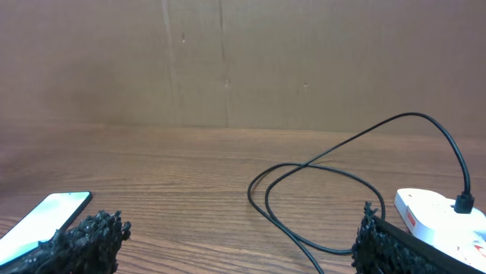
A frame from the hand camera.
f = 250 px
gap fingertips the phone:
16.0 inches
